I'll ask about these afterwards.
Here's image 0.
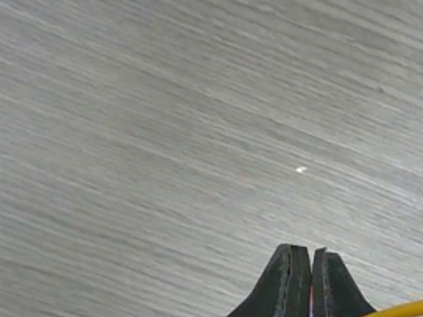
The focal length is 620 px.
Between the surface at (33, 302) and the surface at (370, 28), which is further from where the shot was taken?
Checking the surface at (370, 28) against the surface at (33, 302), the farther from the camera turns out to be the surface at (33, 302).

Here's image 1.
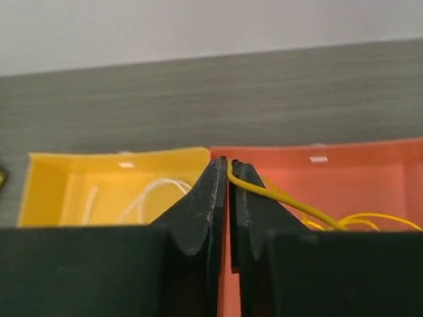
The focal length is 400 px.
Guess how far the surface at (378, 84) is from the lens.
The image puts the surface at (378, 84) at a depth of 0.378 m.

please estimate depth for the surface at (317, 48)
The camera depth at the surface at (317, 48) is 0.410 m.

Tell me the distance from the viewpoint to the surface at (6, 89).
The distance between the lens and the surface at (6, 89) is 0.528 m.

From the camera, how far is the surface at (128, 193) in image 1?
The surface at (128, 193) in image 1 appears at a camera distance of 0.425 m.

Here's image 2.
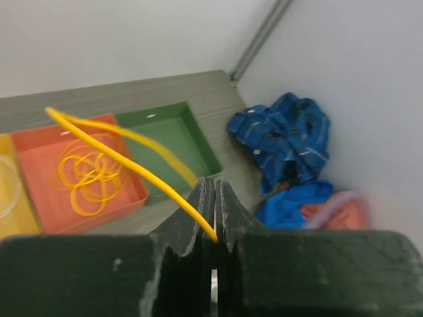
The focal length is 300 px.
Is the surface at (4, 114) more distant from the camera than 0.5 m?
Yes

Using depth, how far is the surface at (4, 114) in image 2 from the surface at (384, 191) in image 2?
The surface at (4, 114) in image 2 and the surface at (384, 191) in image 2 are 0.832 m apart.

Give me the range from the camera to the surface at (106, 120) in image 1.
The surface at (106, 120) in image 1 lies at roughly 0.466 m from the camera.

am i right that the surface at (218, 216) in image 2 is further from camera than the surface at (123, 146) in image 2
No

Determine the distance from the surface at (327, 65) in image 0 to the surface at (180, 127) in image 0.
The real-world distance between the surface at (327, 65) in image 0 and the surface at (180, 127) in image 0 is approximately 0.061 m.

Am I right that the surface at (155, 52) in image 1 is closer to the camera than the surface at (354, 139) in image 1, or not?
No

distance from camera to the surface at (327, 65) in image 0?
The distance from the camera to the surface at (327, 65) in image 0 comes out to 0.226 m.

